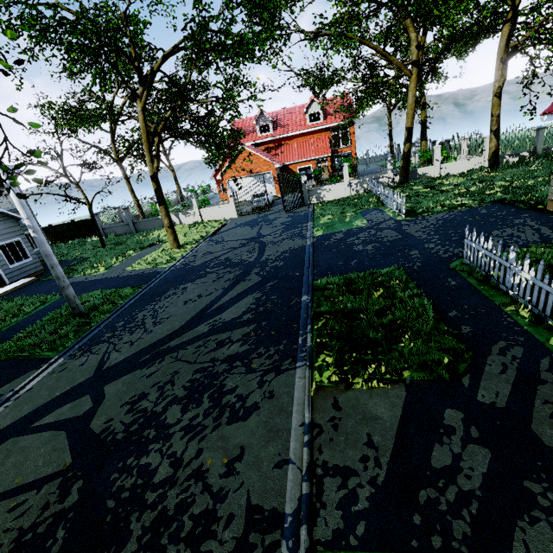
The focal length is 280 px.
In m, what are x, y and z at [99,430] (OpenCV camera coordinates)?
(-3.22, 2.81, 5.04)

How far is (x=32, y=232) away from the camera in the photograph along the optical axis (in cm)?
875

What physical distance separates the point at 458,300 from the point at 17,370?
11.4 metres

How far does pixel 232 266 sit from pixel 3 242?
44.1 feet

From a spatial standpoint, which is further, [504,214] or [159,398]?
[504,214]

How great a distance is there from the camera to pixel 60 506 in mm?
3908

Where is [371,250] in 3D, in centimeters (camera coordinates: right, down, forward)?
(357, -99, 1044)

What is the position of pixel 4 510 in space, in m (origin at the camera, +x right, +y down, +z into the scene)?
(-3.95, 3.40, 4.02)

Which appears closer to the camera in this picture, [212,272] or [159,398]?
[159,398]

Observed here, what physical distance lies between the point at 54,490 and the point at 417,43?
991 inches

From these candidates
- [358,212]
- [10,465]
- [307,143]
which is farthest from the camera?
[307,143]

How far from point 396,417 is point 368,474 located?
95 cm

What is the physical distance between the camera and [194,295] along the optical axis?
9.98 m

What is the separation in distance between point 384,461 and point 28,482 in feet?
17.8

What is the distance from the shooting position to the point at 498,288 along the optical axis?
652 centimetres

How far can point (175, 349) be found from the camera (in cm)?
699

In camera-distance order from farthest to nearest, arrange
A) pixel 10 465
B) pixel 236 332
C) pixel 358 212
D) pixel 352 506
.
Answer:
pixel 358 212 > pixel 236 332 > pixel 10 465 > pixel 352 506

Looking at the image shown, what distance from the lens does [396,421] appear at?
4.05m

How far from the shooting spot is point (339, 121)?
31.3 meters

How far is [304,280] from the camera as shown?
30.9 ft

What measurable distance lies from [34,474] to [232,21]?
12.2 metres

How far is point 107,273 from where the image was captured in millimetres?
14570

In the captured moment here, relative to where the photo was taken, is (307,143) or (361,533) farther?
(307,143)
